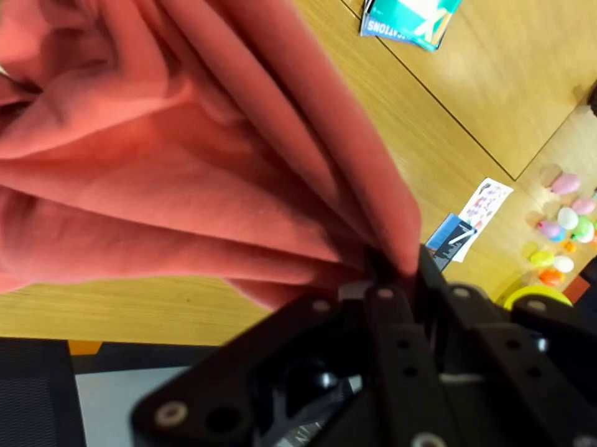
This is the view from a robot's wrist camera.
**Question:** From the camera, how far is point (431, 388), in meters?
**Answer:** 0.082 m

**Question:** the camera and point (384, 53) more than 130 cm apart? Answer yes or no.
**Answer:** no

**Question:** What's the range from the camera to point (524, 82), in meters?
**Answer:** 1.207 m

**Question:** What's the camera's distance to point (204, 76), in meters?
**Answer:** 0.149 m

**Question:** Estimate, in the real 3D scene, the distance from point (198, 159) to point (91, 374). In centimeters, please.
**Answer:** 258.5 cm

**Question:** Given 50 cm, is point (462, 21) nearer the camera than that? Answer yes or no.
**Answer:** no

